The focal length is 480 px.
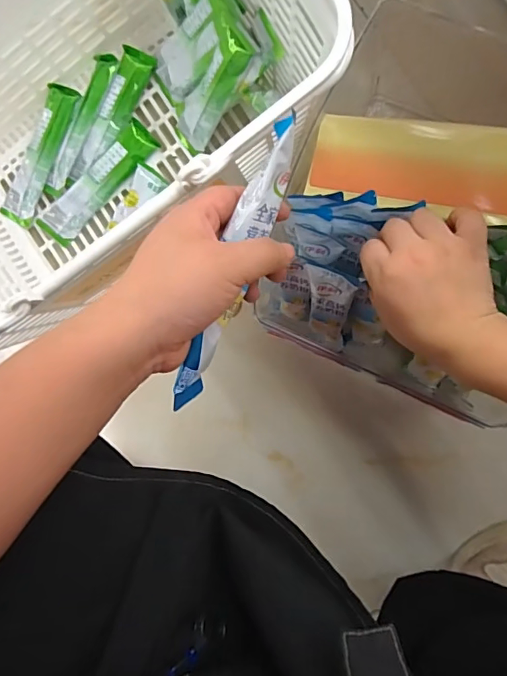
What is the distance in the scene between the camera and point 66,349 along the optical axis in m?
0.215

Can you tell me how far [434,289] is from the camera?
31.4 centimetres

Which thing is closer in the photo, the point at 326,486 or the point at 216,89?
the point at 216,89

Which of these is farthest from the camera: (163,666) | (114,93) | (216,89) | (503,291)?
(114,93)

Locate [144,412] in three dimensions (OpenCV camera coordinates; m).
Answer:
(-0.121, 0.083, 0.535)

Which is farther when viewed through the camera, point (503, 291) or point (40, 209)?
point (40, 209)

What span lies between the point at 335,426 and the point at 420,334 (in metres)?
0.238

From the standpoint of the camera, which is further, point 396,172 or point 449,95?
point 449,95

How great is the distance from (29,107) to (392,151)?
413mm

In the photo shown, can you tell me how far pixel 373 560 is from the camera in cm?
54.2

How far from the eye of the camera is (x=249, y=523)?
13.58 inches

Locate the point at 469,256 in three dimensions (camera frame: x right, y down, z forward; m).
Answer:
(0.143, -0.054, 0.318)

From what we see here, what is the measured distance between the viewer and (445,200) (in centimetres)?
40.0

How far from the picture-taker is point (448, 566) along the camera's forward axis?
52.0 centimetres

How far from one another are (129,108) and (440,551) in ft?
1.970

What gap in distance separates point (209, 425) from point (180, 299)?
34.8 centimetres

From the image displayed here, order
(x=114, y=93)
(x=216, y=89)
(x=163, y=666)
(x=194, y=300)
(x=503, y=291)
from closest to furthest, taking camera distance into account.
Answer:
(x=194, y=300) < (x=163, y=666) < (x=503, y=291) < (x=216, y=89) < (x=114, y=93)

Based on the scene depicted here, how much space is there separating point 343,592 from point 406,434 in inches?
10.16

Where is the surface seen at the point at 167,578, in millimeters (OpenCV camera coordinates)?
(-57, 160, 321)

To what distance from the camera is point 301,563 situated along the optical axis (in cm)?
31.7

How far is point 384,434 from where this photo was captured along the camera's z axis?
530 millimetres

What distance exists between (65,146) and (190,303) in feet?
1.357

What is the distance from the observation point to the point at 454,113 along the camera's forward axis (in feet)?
1.645
